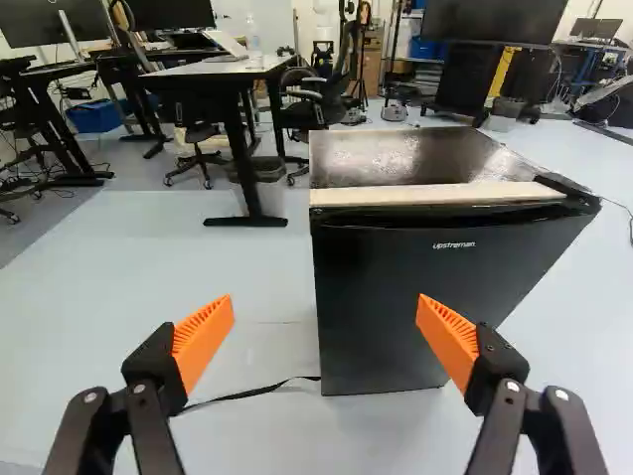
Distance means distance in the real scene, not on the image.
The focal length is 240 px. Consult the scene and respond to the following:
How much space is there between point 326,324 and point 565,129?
16.251ft

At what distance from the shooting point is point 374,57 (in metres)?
4.072

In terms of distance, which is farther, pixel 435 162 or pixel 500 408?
pixel 435 162

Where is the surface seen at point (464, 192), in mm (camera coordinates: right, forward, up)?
(250, 391, 76)

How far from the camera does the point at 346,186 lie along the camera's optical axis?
0.420 m

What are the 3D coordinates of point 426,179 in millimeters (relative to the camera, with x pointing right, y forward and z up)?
(204, 433, 107)

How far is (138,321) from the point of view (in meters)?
1.115

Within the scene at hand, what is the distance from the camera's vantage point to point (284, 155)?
243.4cm

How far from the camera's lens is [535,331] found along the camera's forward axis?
3.115ft

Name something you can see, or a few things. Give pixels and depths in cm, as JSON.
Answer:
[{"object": "small black fridge", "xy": [417, 286], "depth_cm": 44.6}]

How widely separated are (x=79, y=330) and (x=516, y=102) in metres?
4.781

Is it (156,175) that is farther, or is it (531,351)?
(156,175)

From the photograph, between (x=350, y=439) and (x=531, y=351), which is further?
(x=531, y=351)

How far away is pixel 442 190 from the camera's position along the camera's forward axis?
399 mm

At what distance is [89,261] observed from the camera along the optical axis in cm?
144.7

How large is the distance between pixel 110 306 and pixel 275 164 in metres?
1.155

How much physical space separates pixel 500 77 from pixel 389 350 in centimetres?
468.2

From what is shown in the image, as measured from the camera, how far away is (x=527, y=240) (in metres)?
0.382
